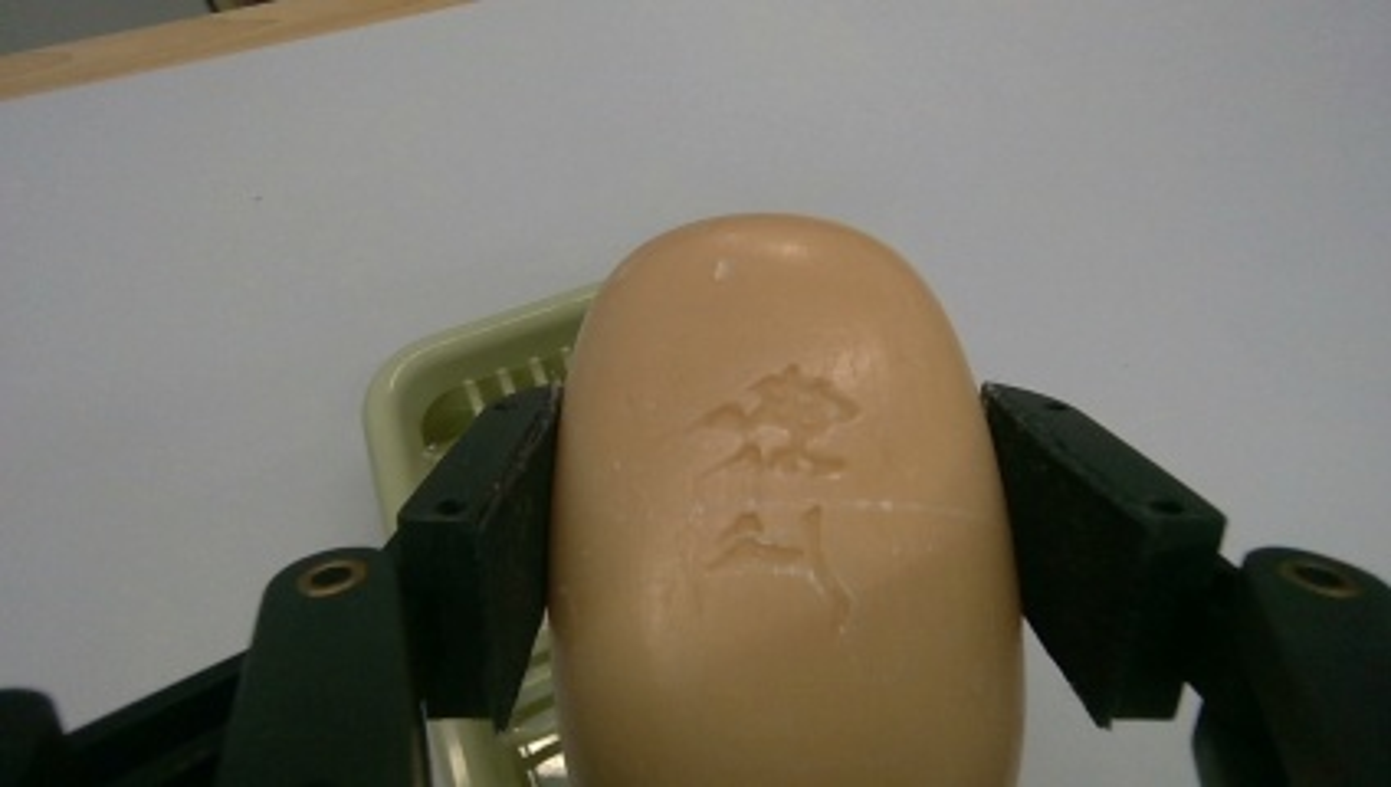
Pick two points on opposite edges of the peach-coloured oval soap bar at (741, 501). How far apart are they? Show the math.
Actual size ≈ 5.2 cm
Edge pixels: (556, 501), (1002, 501)
Apparent size = 1002 − 556 = 446 px
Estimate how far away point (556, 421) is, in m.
0.091
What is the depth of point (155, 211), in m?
0.243
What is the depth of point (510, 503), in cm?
7.4
